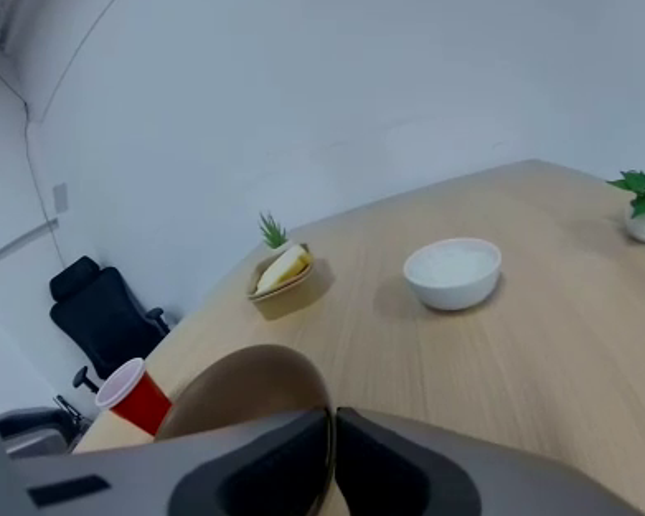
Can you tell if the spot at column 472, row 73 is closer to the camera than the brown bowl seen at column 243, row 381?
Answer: no
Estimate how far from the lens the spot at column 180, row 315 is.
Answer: 1418 mm
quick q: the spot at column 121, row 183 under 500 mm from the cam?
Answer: no
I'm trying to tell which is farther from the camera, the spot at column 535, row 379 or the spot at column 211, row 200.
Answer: the spot at column 211, row 200
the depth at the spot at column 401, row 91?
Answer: 690 mm
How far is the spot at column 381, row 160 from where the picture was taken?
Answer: 796 mm
